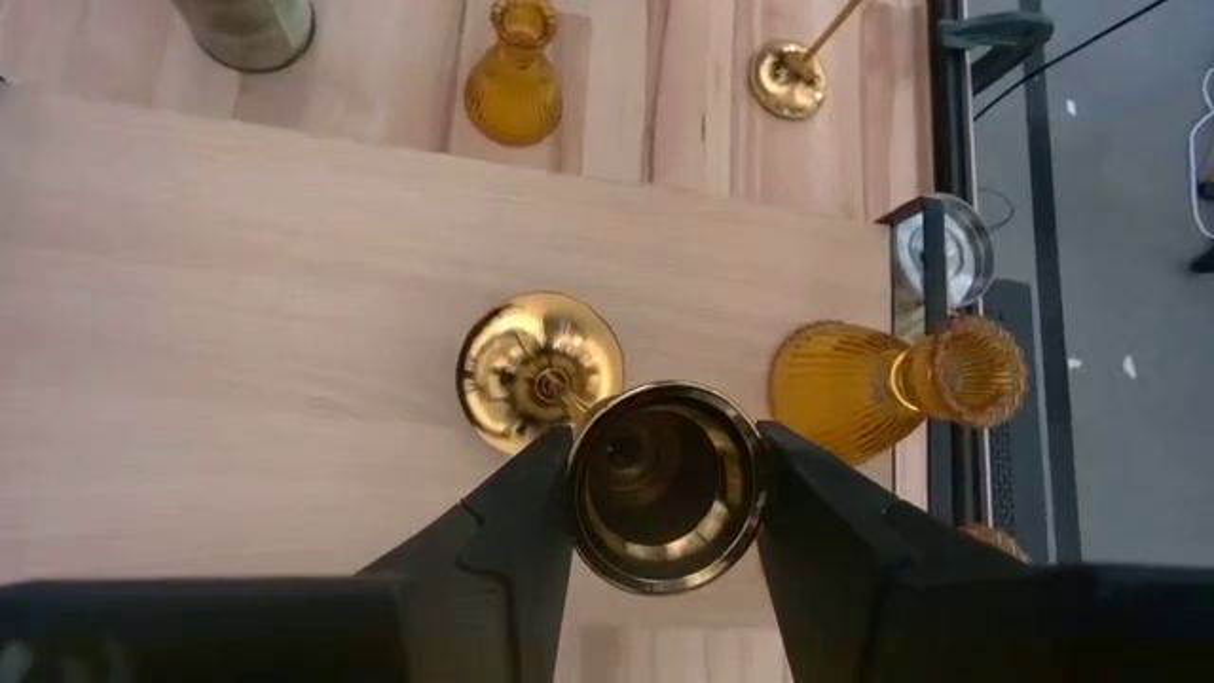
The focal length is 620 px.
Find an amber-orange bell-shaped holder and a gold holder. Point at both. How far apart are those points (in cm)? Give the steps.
Amber-orange bell-shaped holder: pixel (513, 88), depth ≈ 40.4 cm
Gold holder: pixel (786, 65), depth ≈ 48.0 cm
Offset in the image plane ≈ 20.9 cm
Depth offset = 48.0 - 40.4 = 7.6 cm
Total distance = sqrt(offset in the image plane^2 + depth offset^2) = sqrt(20.9^2 + 7.6^2) = 22.2 cm
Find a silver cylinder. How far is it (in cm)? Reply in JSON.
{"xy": [255, 35], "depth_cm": 37.7}
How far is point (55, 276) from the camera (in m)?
0.234
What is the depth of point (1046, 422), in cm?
149.0
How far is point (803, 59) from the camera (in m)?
0.478
